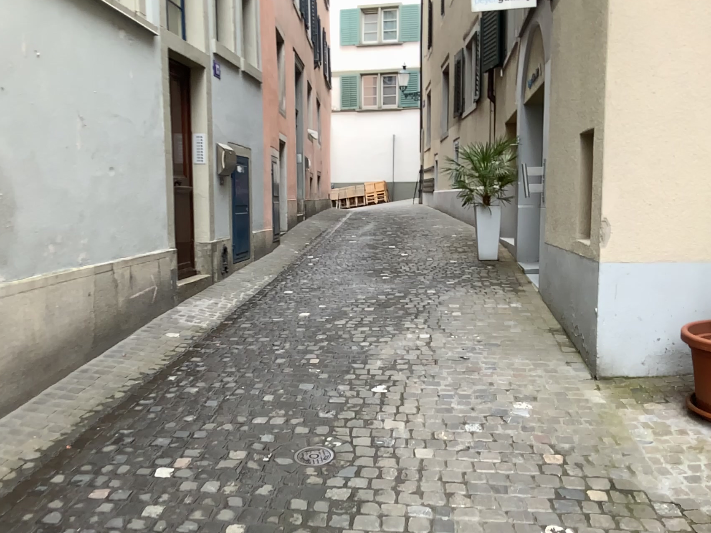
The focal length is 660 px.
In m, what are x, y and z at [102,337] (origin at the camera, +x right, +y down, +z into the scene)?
(-1.77, 0.50, 4.57)

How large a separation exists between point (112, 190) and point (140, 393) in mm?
1530

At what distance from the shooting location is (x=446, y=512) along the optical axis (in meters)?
2.63

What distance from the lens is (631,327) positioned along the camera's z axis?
4095 mm

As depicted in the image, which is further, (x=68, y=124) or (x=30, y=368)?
(x=68, y=124)

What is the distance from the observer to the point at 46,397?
377 cm

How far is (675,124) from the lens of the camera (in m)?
3.94

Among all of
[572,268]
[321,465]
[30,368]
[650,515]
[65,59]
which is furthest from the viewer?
[572,268]

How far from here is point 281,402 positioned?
148 inches

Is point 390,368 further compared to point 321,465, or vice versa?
point 390,368

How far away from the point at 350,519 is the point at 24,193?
2511 millimetres

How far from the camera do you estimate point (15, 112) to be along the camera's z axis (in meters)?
3.53

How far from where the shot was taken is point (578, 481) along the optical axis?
287 centimetres

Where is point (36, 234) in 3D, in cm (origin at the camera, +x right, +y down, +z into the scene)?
(-183, -19, 374)

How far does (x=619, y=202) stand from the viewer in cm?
404

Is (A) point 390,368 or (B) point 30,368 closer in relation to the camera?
(B) point 30,368

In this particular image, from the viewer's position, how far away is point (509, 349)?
15.3ft

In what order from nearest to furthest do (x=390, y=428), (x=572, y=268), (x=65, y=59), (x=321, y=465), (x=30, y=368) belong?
(x=321, y=465), (x=390, y=428), (x=30, y=368), (x=65, y=59), (x=572, y=268)

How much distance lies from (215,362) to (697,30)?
361 cm

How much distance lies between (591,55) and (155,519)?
355 cm

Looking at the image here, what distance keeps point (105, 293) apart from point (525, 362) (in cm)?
290

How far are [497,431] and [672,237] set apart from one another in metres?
1.68

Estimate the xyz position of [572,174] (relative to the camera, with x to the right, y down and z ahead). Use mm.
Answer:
(1513, -641, 4695)
